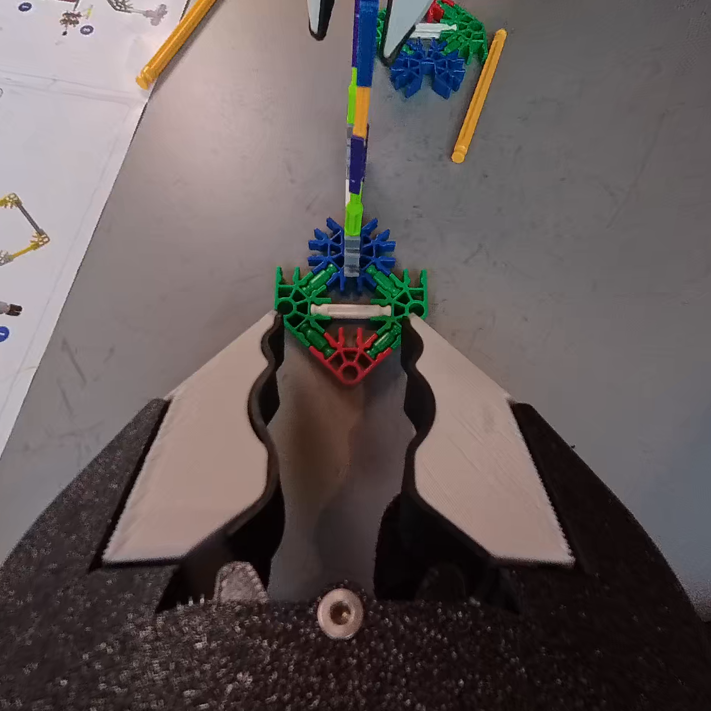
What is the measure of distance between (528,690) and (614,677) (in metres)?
0.013

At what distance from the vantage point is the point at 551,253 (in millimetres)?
184

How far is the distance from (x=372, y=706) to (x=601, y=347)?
16.9cm

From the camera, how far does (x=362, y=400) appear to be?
0.160m

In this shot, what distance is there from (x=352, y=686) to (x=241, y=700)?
12mm

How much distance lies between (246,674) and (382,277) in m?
0.142

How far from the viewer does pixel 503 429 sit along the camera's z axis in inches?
3.45

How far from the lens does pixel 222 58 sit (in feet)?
0.686

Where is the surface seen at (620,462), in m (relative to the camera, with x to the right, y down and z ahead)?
(0.103, 0.042, 0.158)

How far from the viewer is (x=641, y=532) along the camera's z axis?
0.067 meters

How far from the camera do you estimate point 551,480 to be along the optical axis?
7.6 centimetres

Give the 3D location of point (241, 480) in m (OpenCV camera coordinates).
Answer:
(-0.021, 0.024, 0.074)

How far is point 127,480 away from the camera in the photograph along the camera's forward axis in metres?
0.073

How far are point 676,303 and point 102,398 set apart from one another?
0.245 meters

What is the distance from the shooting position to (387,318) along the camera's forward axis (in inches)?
6.41

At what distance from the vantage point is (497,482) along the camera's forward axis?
0.075 metres

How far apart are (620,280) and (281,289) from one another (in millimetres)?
150

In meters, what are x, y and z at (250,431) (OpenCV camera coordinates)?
(-0.022, 0.017, 0.085)
